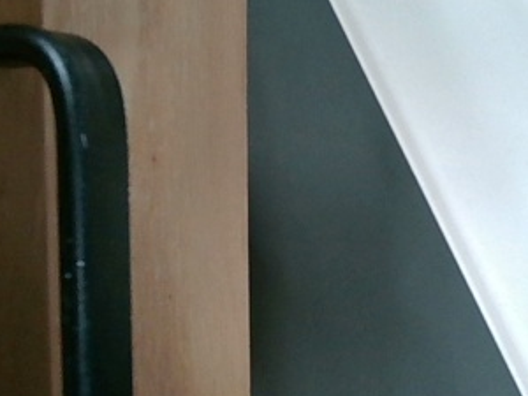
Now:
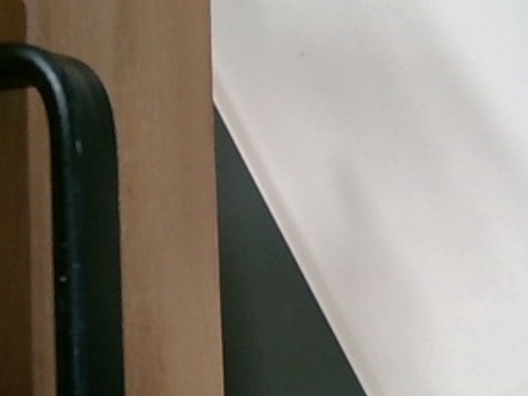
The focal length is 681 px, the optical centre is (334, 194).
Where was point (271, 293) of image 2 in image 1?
[403, 249]
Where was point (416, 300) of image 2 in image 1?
out of view
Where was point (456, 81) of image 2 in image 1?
out of view
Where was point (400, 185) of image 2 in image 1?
out of view
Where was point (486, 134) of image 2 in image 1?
out of view
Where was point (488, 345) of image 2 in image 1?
out of view
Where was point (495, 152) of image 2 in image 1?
out of view
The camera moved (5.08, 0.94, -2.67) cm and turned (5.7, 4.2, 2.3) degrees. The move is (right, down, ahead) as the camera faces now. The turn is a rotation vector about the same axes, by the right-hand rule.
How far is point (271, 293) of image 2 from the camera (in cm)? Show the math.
Same point in image 1: (403, 249)
Lens distortion: small
Without the rotation = (403, 249) rotated by (-5.7, -4.2, -2.3) degrees = (357, 316)
Disparity in x = 357 − 271 = 86 px
Pixels from centre = 357 − 334 = 23 px
Depth = (focal length × move right − pixels from centre × move ahead) ÷ disparity = (681 × 5.08 − 23 × (-2.67)) ÷ 86 = (3459.48 − (-61.41)) ÷ 86 = 3520.89 ÷ 86 = 40.9 cm
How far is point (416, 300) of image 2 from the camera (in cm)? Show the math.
Same point in image 1: out of view, so can't triangulate
Depth by eye ≈ 37.6 cm
